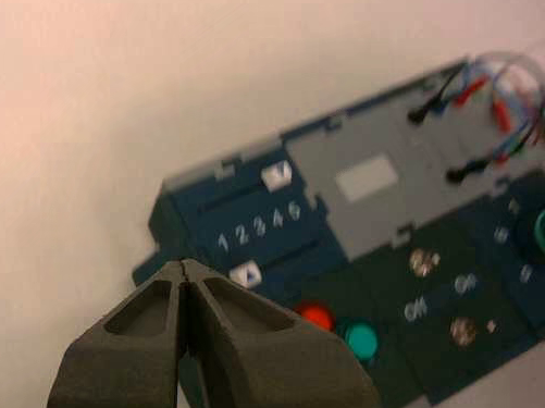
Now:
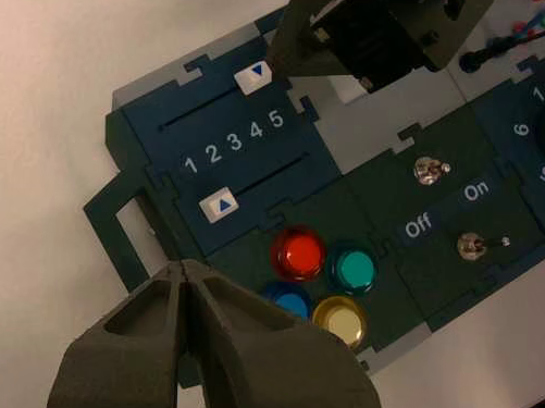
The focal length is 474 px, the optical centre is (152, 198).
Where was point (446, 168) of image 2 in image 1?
[437, 261]
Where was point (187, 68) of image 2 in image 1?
[223, 163]
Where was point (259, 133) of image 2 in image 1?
[280, 220]
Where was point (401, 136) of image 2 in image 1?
[399, 232]
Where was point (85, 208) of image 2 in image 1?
[134, 270]
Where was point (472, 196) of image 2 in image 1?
[461, 287]
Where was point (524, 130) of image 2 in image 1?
[503, 235]
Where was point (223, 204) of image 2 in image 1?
[249, 274]
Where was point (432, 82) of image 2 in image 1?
[423, 190]
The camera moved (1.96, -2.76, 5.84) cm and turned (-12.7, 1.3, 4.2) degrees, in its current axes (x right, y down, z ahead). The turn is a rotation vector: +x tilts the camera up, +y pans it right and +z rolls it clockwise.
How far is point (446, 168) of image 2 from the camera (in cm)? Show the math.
Match in image 1: (437, 261)
Lens distortion: small
With the camera's turn undone = (437, 261) rotated by (12.7, -1.3, -4.2) degrees = (423, 135)
Parallax in y = 135 - 168 = -33 px
Pixels from centre = 135 - 198 = -63 px
Depth = (focal length * move down - pixels from centre * move ahead) / parallax = (474 * (-2.76) - (-63) * 5.84) / (-33) = (-1308.24 - (-367.92)) / (-33) = -940.32 / (-33) = 28.5 cm
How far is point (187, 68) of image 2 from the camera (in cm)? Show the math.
Match in image 1: (223, 163)
Lens distortion: small
With the camera's turn undone = (223, 163) rotated by (12.7, -1.3, -4.2) degrees = (208, 49)
Parallax in x = 208 - 187 = 21 px
Pixels from centre = 208 - 152 = 56 px
Depth = (focal length * move right - pixels from centre * move ahead) / parallax = (474 * 1.96 - 56 * 5.84) / 21 = (929.04 - 327.04) / 21 = 602 / 21 = 28.7 cm
